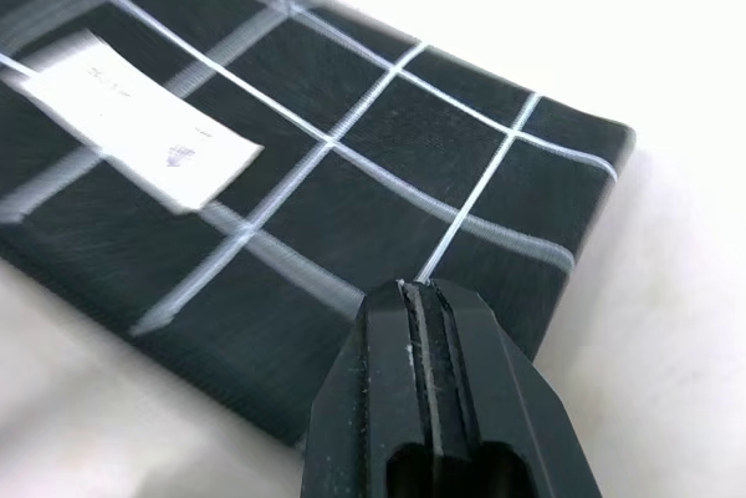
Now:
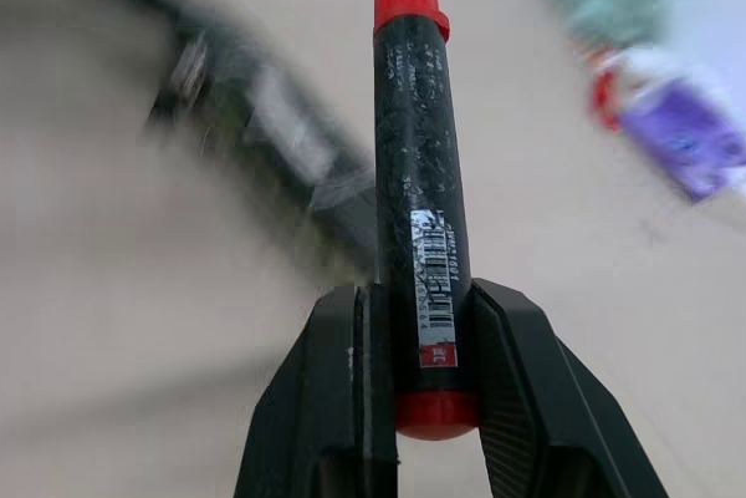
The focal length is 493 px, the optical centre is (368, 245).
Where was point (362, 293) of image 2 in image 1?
on the gripper
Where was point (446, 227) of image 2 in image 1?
moved
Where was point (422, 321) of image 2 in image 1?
moved
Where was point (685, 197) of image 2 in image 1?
out of view
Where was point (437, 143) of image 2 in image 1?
moved
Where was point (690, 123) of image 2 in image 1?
out of view
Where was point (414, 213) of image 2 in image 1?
moved
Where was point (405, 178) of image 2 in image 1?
moved
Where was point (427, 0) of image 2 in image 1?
out of view
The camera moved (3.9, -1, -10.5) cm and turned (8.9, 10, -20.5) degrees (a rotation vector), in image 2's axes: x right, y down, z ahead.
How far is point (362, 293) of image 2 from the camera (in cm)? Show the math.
Match in image 1: it moves with the camera, so can't triangulate
Depth by eye ≈ 8.4 cm
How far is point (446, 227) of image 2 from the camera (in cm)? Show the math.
Match in image 1: it moved, so can't triangulate
Depth by eye ≈ 9.0 cm
